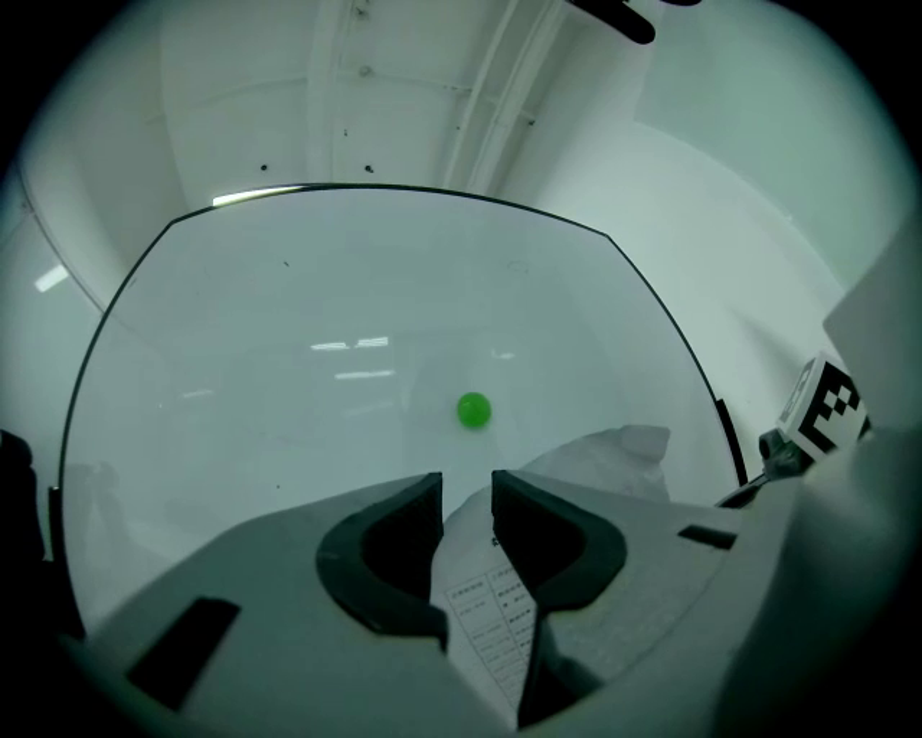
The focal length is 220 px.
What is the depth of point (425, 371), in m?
0.197
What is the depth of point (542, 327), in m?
0.264
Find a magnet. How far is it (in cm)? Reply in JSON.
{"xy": [474, 411], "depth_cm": 18.4}
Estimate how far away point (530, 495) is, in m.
0.074
